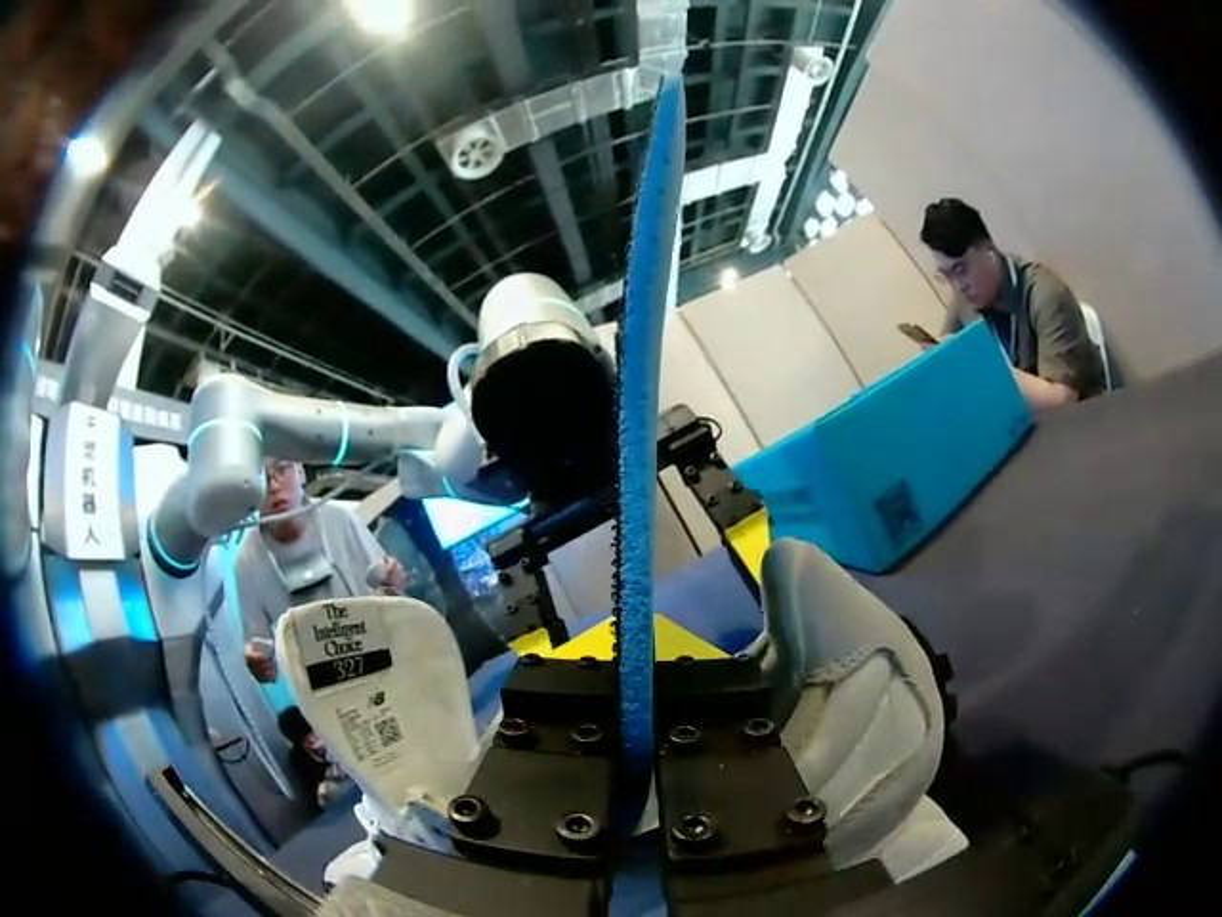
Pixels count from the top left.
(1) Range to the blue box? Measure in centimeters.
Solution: 29.4 centimetres
